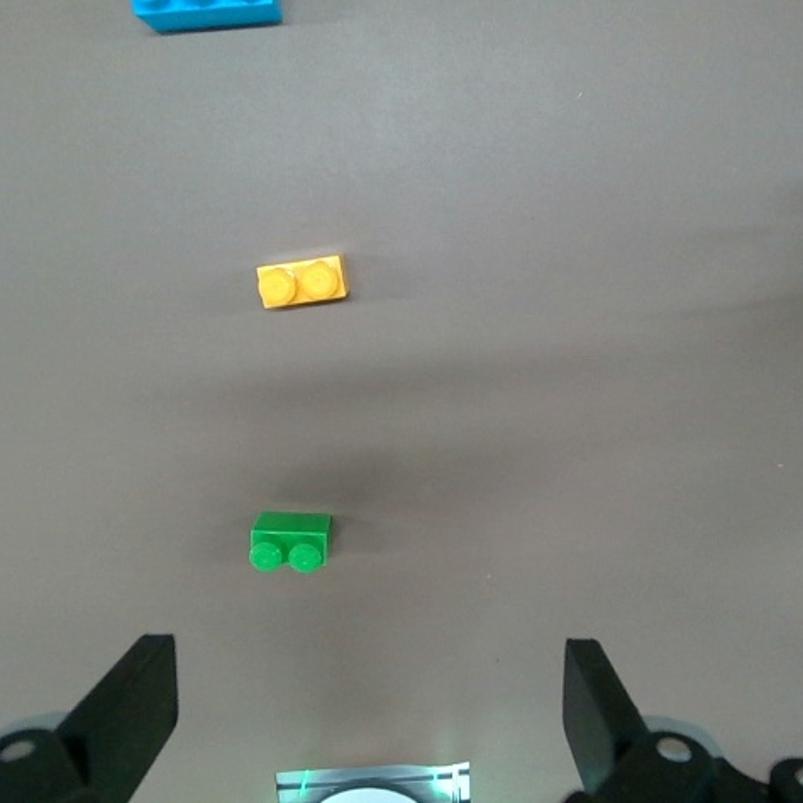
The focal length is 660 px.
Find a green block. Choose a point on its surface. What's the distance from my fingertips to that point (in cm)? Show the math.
Where the fingertips would meet: pixel (374, 652), depth ≈ 16.4 cm
Green block: pixel (290, 542), depth ≈ 53.6 cm
Ahead = object depth − fingertip depth = 53.6 − 16.4 = 37.2 cm
Right of the fingertips ≈ -9.1 cm
Down from the fingertips ≈ 5.1 cm
Total distance = √(ahead² + right² + down²) = √(37.2² + (-9.1)² + 5.1²) = 38.6 cm
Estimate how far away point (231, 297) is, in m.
0.52
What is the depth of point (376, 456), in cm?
56.3
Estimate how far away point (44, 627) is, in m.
0.60
